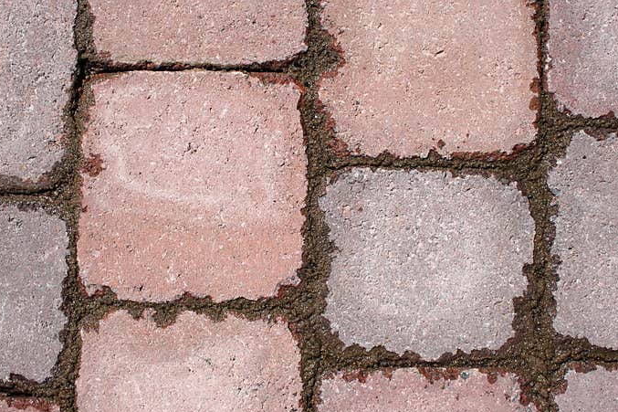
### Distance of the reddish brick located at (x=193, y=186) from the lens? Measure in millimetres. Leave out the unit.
529

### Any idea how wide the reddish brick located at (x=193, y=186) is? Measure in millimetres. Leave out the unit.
136

